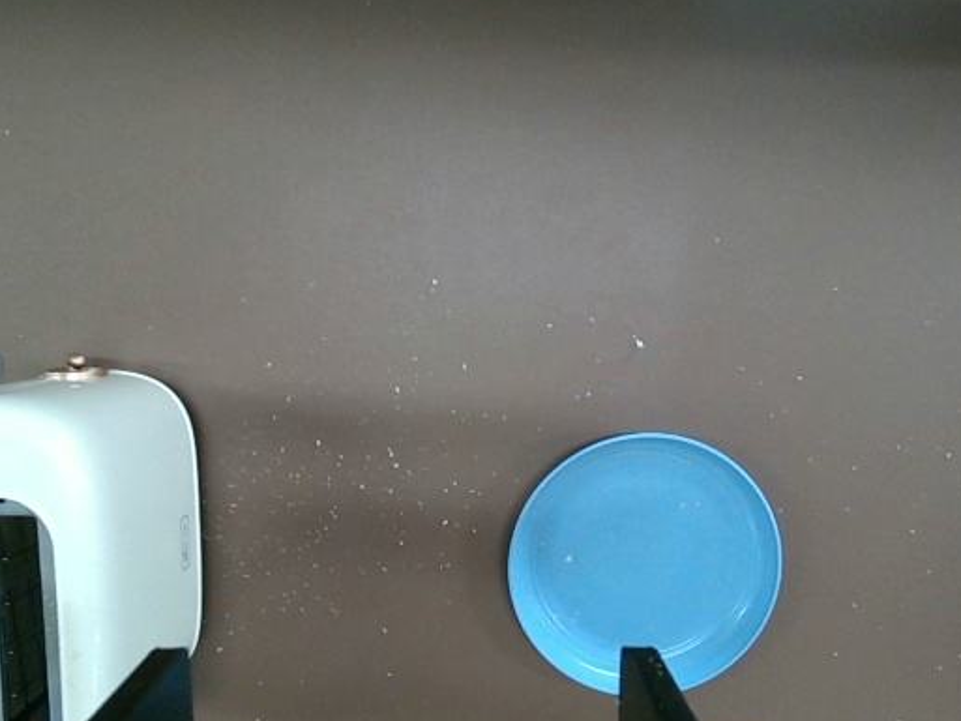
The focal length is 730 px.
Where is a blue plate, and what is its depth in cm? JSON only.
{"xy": [647, 557], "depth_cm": 54.0}
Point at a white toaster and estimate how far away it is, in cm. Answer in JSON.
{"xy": [53, 493], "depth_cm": 37.2}
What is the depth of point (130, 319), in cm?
52.3
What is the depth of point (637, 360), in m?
0.530
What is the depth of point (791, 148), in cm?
51.5
